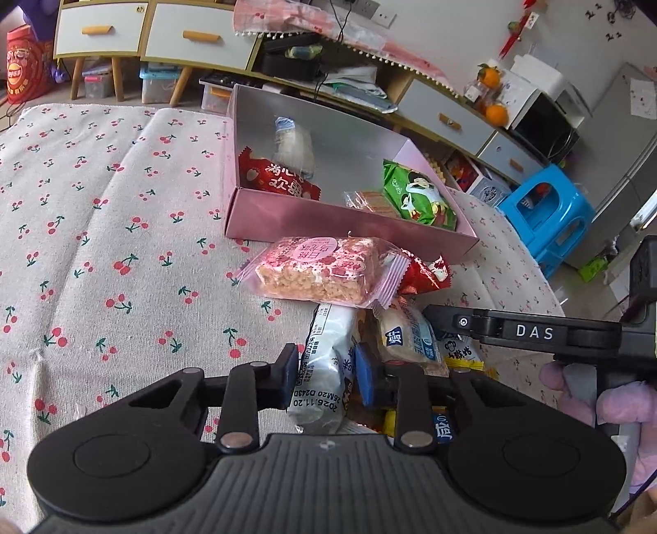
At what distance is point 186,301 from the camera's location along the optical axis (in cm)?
17.0

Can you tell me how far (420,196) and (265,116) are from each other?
19.8 centimetres

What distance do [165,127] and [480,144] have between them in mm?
1298

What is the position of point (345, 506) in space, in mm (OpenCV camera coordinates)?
(3, 39, 42)

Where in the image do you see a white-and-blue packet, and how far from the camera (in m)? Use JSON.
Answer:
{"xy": [328, 369], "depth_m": 0.131}

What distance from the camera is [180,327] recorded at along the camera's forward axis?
15.9 centimetres

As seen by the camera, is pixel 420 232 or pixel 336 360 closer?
pixel 336 360

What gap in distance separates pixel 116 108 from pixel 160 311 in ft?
0.907

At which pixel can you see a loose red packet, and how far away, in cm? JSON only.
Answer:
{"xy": [423, 275], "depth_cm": 22.6}

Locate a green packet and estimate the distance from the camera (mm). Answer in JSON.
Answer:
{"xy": [414, 195], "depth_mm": 303}

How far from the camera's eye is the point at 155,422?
5.9cm

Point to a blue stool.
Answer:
(542, 214)

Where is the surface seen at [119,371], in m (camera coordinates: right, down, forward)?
(-0.108, 0.048, 0.128)

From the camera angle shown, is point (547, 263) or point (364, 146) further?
point (547, 263)

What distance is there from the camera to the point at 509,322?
5.42 inches

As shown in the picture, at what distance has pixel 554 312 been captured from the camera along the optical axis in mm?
363

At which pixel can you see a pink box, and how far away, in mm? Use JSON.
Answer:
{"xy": [287, 214], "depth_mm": 205}

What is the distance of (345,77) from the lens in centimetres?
89.4

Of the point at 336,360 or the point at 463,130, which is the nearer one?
the point at 336,360

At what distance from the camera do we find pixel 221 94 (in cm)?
86.9

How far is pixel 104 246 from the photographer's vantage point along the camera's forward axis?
16.4 centimetres

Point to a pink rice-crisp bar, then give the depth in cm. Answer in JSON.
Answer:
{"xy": [324, 271], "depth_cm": 15.6}

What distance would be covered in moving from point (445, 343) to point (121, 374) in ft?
0.689
